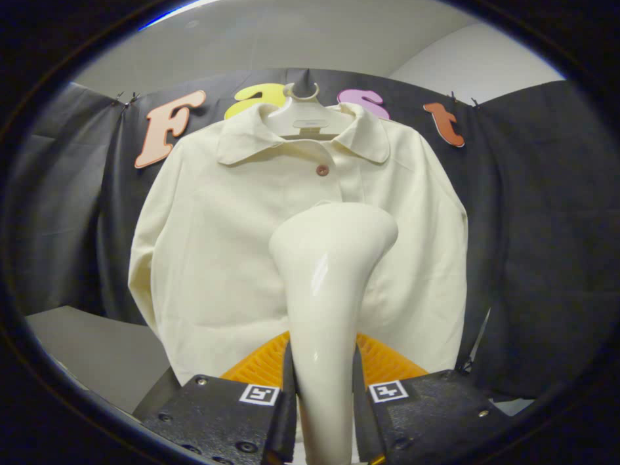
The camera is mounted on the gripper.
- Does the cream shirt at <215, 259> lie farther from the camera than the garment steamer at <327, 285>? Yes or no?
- Yes
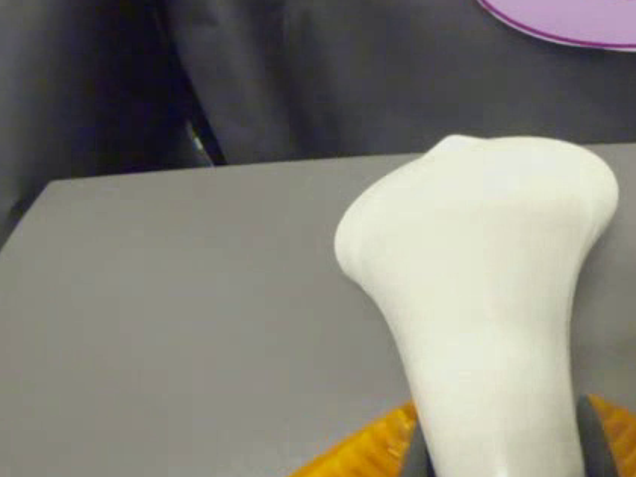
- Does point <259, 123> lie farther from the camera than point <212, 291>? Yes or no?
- Yes
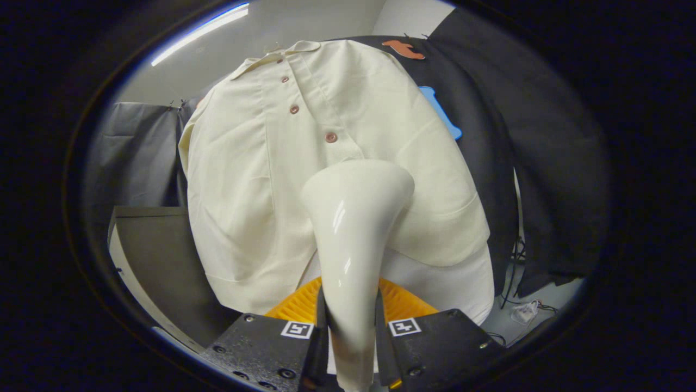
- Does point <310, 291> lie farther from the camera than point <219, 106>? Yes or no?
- No
